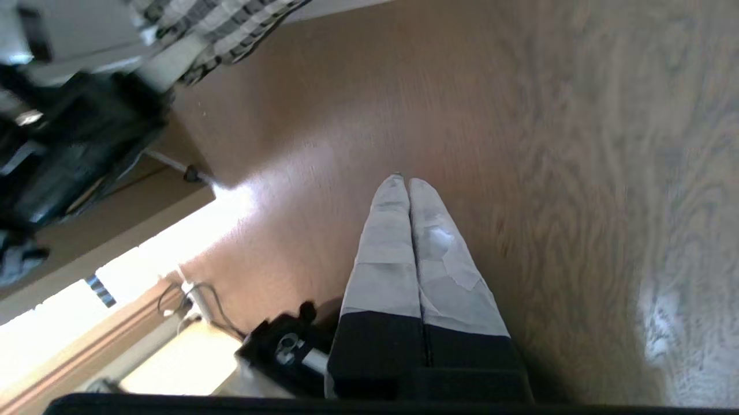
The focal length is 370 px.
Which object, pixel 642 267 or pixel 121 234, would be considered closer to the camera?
pixel 642 267

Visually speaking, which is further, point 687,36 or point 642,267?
point 642,267

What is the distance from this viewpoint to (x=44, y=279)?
0.60 meters

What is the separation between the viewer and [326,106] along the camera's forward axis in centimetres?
48.6

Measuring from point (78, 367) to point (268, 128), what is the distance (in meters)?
0.88

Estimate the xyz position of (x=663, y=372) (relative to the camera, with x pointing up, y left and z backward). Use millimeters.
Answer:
(-180, -318, -403)

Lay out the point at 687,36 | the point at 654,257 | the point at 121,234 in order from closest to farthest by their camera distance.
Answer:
the point at 687,36 < the point at 654,257 < the point at 121,234

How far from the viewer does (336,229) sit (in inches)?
24.72

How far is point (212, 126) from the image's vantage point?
2.253ft

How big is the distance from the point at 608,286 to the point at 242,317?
1.11 m

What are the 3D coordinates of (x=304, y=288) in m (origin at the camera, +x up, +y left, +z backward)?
(-0.179, 0.152, -0.831)

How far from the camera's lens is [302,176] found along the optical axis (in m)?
0.60

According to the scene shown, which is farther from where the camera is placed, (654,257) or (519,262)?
(519,262)

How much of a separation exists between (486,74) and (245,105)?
15.57 inches

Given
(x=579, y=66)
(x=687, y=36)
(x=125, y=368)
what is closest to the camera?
(x=687, y=36)

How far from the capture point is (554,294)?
0.43 metres

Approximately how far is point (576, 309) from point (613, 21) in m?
0.31

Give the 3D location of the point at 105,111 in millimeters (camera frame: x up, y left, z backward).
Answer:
(79, 218, -301)

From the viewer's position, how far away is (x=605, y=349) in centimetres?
43.1

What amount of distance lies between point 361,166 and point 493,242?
0.650 feet

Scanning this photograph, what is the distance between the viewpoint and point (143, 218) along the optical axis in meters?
0.71

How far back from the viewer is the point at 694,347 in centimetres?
36.6

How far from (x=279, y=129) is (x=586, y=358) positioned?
52.4 centimetres
